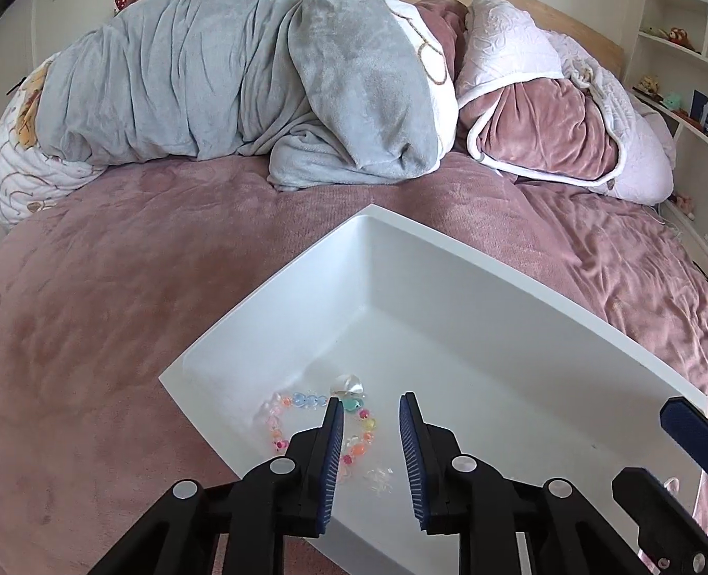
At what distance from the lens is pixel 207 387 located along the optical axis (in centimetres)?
16.3

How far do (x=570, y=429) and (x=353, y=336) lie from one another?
200 mm

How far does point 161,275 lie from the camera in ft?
1.10

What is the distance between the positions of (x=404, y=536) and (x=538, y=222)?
46.9cm

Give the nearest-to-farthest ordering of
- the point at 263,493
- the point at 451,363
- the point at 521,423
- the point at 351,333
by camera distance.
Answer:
the point at 263,493 < the point at 521,423 < the point at 451,363 < the point at 351,333

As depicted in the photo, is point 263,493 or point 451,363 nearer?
point 263,493

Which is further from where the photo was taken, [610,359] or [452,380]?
[452,380]

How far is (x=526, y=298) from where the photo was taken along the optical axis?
0.17 m

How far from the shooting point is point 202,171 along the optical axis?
52.3 cm

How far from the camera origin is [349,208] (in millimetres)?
400

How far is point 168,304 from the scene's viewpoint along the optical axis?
302mm

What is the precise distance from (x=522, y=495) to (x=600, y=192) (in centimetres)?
89.1

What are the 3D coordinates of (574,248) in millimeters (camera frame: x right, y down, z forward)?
(372, -78, 448)

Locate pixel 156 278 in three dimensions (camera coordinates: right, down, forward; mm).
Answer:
(-236, -17, 331)

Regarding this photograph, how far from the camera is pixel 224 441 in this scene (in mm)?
118

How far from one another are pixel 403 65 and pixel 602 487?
0.50 metres

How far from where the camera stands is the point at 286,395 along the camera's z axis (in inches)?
9.18
